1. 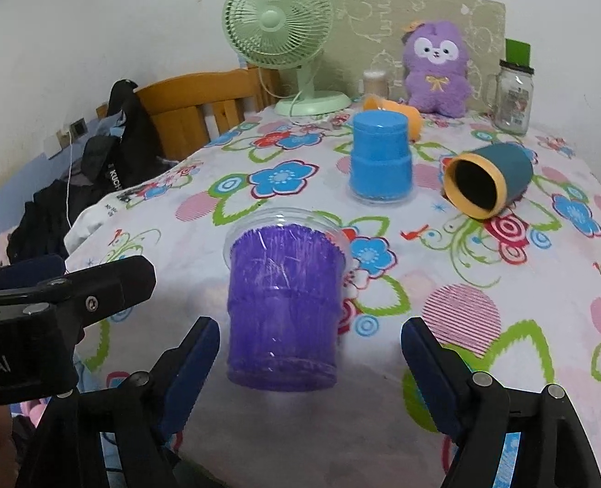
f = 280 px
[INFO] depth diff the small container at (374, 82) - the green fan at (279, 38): 12.9 cm
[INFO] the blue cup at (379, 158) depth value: 23.7 cm
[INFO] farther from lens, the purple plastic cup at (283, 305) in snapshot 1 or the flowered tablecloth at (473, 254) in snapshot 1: the flowered tablecloth
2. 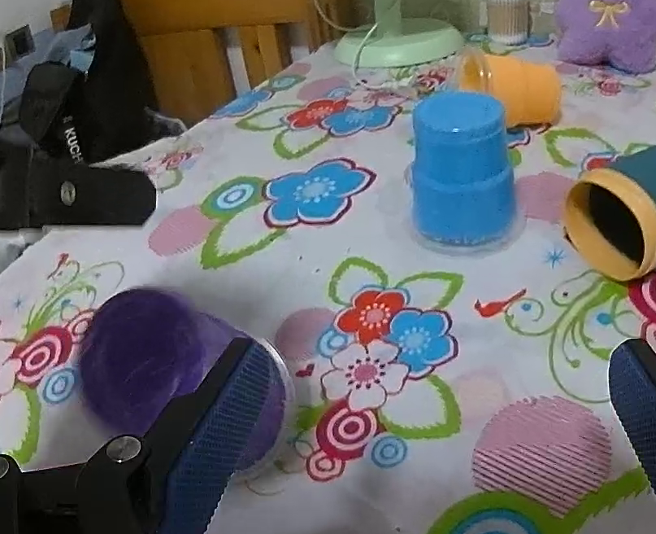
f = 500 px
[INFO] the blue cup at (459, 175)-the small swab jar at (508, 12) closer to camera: the blue cup
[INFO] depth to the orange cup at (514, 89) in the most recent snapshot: 35.3 cm
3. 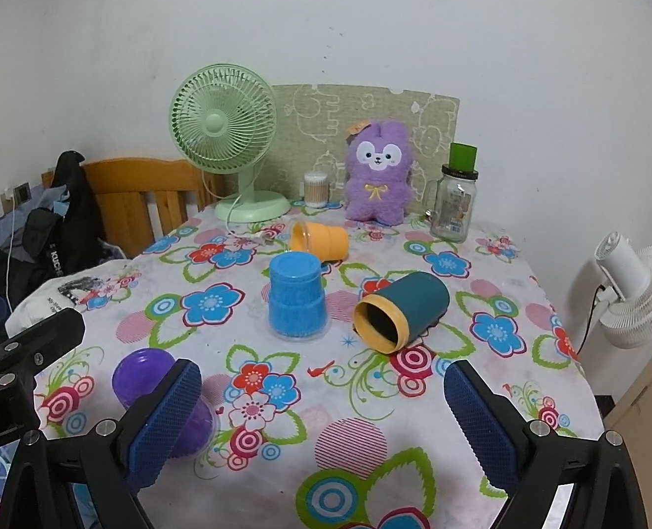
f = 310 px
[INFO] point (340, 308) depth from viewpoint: 37.4 cm
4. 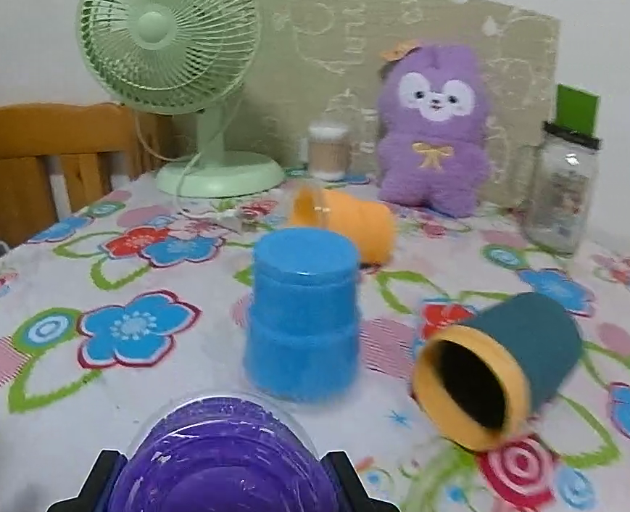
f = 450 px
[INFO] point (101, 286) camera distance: 33.3 cm
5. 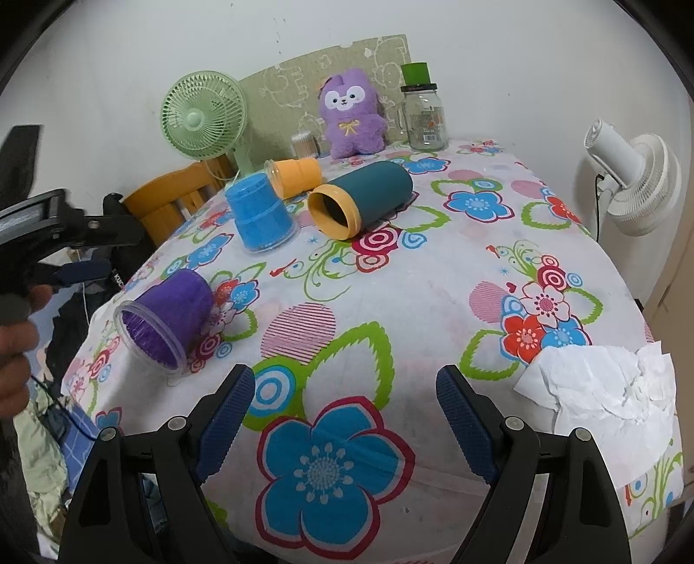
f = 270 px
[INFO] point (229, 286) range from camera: 26.4 cm
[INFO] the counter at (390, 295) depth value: 19.6 cm
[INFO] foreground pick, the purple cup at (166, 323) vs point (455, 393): point (455, 393)
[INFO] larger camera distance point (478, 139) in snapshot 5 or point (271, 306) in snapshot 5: point (478, 139) in snapshot 5
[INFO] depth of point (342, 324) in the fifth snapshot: 18.7 cm
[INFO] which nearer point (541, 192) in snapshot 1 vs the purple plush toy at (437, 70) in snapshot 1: point (541, 192) in snapshot 1
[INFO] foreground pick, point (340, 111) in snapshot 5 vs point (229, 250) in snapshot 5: point (229, 250) in snapshot 5
